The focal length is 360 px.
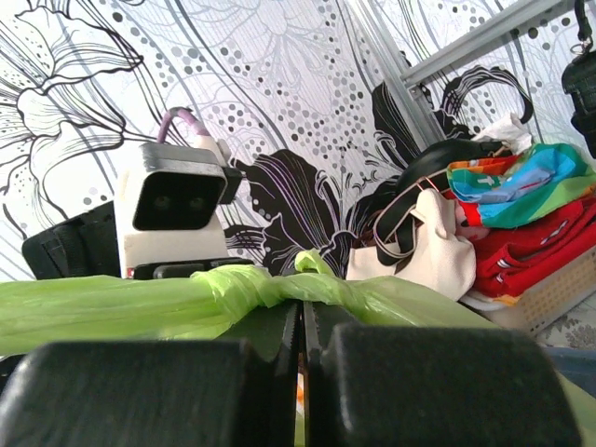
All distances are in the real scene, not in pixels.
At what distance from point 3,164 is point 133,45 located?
288 millimetres

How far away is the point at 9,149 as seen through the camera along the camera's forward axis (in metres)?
0.566

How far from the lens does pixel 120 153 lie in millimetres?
623

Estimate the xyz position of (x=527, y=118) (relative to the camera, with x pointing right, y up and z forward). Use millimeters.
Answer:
(398, 192, 625)

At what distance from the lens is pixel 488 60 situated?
619mm

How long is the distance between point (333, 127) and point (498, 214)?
0.371 m

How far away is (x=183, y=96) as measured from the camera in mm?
655

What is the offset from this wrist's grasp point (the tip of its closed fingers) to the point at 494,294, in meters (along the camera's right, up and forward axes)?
(0.273, -0.074, 0.354)

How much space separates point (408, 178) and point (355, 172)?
12.5 centimetres

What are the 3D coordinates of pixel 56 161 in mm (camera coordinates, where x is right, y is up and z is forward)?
(-401, 111, 590)

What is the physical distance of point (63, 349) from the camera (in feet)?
0.112

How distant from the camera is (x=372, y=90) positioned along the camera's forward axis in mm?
793

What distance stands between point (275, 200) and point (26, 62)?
46.7cm

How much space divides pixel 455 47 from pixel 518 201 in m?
0.299

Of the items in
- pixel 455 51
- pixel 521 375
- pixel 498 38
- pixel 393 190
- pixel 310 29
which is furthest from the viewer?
pixel 393 190

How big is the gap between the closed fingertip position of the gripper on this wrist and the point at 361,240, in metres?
0.652

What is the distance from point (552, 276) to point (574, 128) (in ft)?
0.734

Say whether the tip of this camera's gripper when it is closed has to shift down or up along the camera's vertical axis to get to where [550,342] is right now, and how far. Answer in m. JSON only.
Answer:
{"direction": "down", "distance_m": 0.142}

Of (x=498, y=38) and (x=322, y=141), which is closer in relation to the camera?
(x=498, y=38)

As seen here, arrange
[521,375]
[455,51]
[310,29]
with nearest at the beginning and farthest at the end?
1. [521,375]
2. [455,51]
3. [310,29]

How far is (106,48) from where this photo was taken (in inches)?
23.93

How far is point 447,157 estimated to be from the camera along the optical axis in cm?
65.1

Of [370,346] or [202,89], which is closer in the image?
[370,346]

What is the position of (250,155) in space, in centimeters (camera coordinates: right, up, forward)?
(-9.6, 14.3, 70.5)

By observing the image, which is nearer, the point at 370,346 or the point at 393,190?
the point at 370,346

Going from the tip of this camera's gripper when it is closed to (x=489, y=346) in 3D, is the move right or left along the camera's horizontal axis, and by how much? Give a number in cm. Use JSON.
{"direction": "right", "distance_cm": 1.8}

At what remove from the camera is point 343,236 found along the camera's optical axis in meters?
0.786
